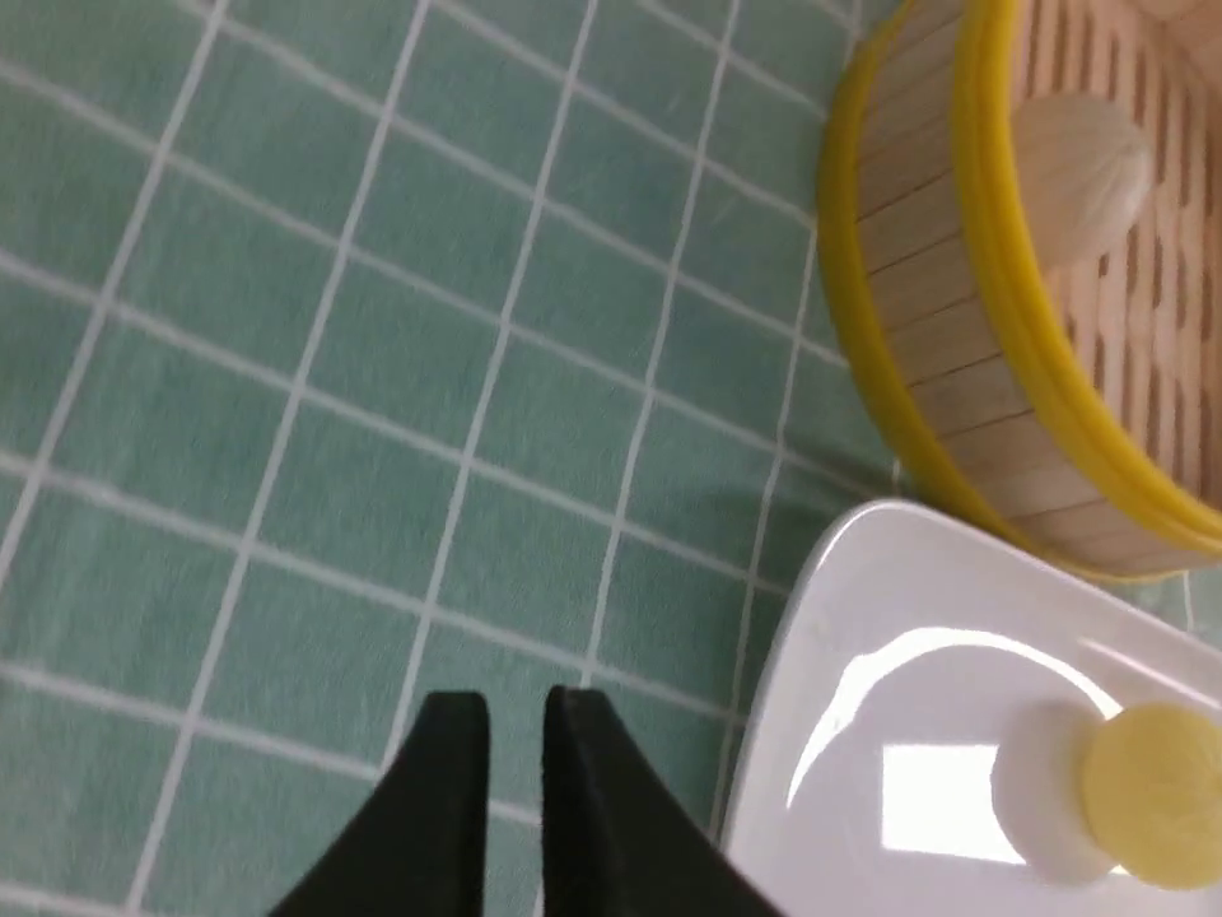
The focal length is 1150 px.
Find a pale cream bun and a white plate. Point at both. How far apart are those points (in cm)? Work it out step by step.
Pale cream bun: pixel (1076, 177), depth ≈ 34.8 cm
White plate: pixel (862, 766), depth ≈ 32.5 cm
Difference across the image ≈ 18.6 cm
Depth difference = 34.8 - 32.5 = 2.3 cm
Total distance = √(difference across the image² + depth difference²) = √(18.6² + 2.3²) = 18.7 cm
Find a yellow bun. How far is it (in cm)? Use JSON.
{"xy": [1167, 796], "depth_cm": 34.0}
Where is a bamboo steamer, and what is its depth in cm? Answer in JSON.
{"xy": [988, 254], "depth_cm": 32.1}
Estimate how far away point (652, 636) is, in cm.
31.4
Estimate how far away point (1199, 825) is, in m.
0.338
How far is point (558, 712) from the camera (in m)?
0.110
